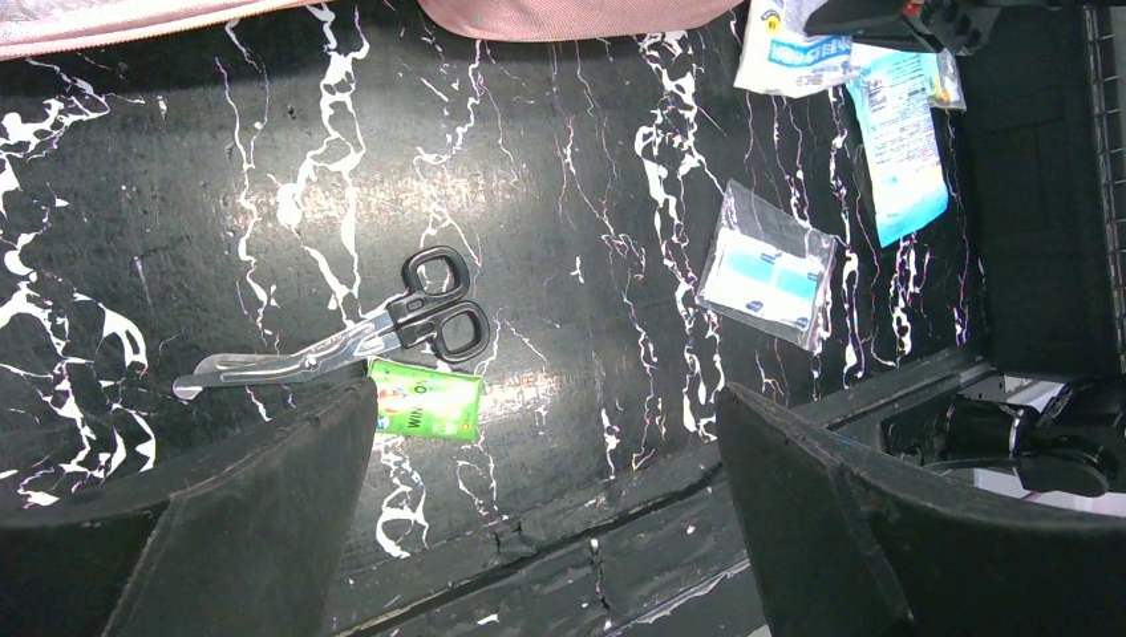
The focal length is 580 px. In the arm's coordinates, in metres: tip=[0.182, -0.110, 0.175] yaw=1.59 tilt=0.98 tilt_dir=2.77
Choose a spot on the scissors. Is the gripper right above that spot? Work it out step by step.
Scissors: pixel (408, 325)
Spot straight below the gripper: (397, 360)
Offset right in the image ~ 0.009 m
Offset up in the image ~ 0.017 m
Image right, in the arm's axes = (cos(yaw), sin(yaw)) = (cos(1.59), sin(1.59)) = (-0.019, 1.000)
Image up, in the arm's axes = (-sin(yaw), cos(yaw)) = (-1.000, -0.019)
Move = offset right * image right + offset up * image up = 0.009 * (-0.019, 1.000) + 0.017 * (-1.000, -0.019) = (-0.017, 0.009) m
New position = tip + move = (0.182, -0.110) + (-0.017, 0.009) = (0.165, -0.101) m
Length of the move = sqrt((-0.017)**2 + 0.009**2) = 0.019 m
Lined up (within 0.02 m)? 0.019 < 0.02, so yes
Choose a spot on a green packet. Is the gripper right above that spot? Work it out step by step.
Green packet: pixel (428, 398)
Spot straight below the gripper: (397, 360)
Offset right in the image ~ 0.015 m
Offset up in the image ~ -0.018 m
Image right, in the arm's axes = (cos(yaw), sin(yaw)) = (cos(1.59), sin(1.59)) = (-0.019, 1.000)
Image up, in the arm's axes = (-sin(yaw), cos(yaw)) = (-1.000, -0.019)
Move = offset right * image right + offset up * image up = 0.015 * (-0.019, 1.000) + (-0.018) * (-1.000, -0.019) = (0.018, 0.015) m
New position = tip + move = (0.182, -0.110) + (0.018, 0.015) = (0.200, -0.095) m
Length of the move = sqrt(0.018**2 + 0.015**2) = 0.023 m
Lined up (within 0.02 m)? 0.023 >= 0.02, so no
